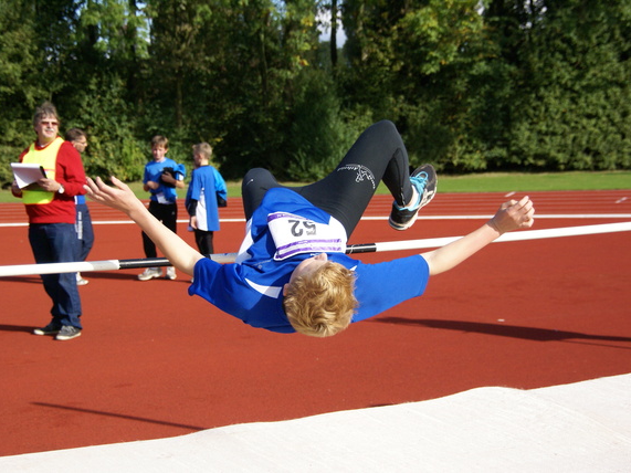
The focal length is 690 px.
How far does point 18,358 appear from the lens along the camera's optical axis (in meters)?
5.20

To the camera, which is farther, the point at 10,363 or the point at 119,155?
the point at 119,155

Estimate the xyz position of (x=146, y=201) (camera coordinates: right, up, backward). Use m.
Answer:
(-3.77, 0.78, -15.41)

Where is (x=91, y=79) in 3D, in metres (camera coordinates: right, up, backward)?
(-7.29, 5.11, -22.42)

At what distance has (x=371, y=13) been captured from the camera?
82.8 ft

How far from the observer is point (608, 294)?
6.87 meters

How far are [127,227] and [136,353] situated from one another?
7000mm

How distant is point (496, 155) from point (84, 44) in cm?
1448

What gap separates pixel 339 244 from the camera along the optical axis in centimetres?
277

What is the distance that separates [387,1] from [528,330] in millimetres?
21040

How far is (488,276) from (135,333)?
399cm

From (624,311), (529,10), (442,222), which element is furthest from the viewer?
(529,10)

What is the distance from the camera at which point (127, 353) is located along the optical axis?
5276 mm

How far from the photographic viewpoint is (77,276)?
25.9 feet

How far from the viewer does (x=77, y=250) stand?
5680mm

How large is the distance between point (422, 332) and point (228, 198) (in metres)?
10.9

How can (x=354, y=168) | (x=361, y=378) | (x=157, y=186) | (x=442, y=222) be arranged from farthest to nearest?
(x=442, y=222) > (x=157, y=186) > (x=361, y=378) > (x=354, y=168)

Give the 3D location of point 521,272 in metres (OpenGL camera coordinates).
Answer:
(2.36, -0.41, -7.95)

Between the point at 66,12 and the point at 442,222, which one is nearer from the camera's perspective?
the point at 442,222

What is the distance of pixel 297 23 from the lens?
23.6 m

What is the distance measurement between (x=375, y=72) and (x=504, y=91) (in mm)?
4559

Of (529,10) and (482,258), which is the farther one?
(529,10)

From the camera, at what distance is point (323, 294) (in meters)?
2.29
